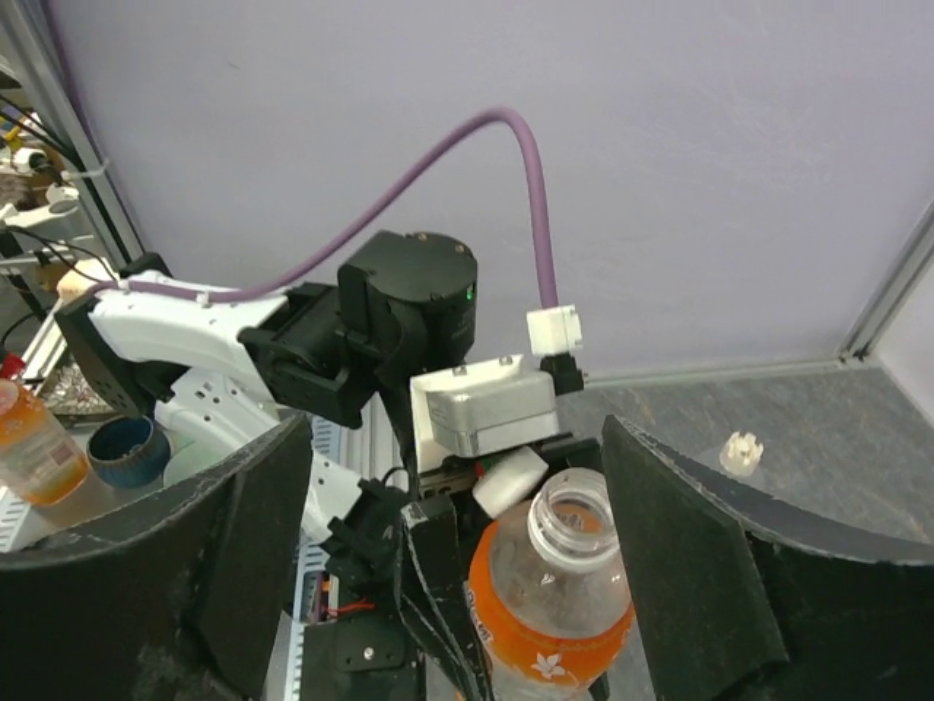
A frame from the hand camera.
> the fingertips are the origin. camera axes are x right, y down, z forward. where is the tiny bottle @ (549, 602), in inches?
[1.2, 2.5, 1.7]
